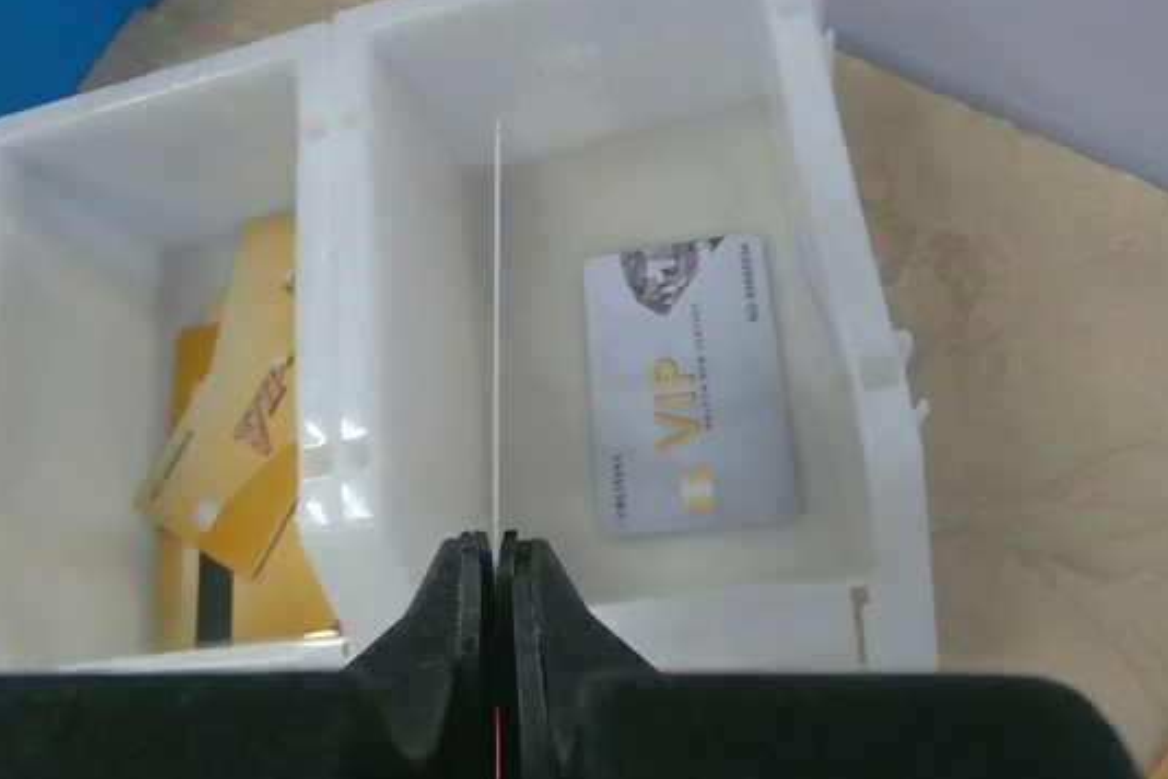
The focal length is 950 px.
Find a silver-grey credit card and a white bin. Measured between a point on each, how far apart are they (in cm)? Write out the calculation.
Silver-grey credit card: at (692, 427), depth ≈ 26.9 cm
White bin: at (635, 44), depth ≈ 26.1 cm
Offset across the image ≈ 10.7 cm
Depth offset = 26.9 - 26.1 = 0.8 cm
Distance = √(offset across the image² + depth offset²) = √(10.7² + 0.8²) = 10.7 cm
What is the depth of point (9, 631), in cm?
25.4
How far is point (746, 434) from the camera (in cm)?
26.4
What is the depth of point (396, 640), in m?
0.097
